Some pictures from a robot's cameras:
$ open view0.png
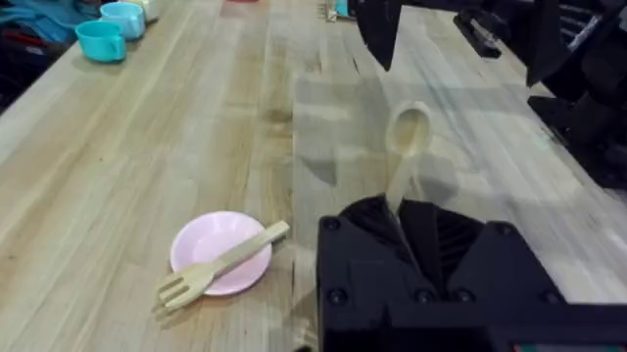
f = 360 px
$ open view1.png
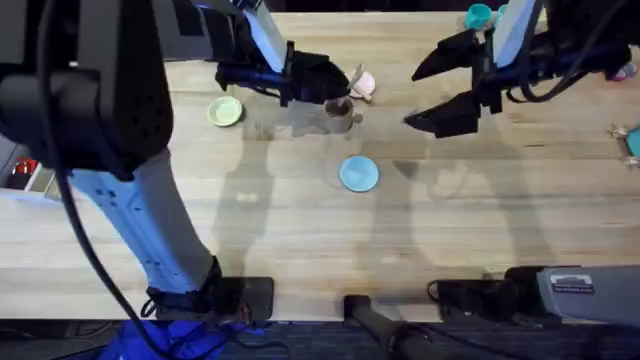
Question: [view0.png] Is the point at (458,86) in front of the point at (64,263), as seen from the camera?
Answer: no

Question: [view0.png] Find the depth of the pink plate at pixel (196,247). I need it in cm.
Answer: 29.3

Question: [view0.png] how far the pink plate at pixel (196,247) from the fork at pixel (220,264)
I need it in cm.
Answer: 3.4

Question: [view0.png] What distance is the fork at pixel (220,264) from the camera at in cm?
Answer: 27.2

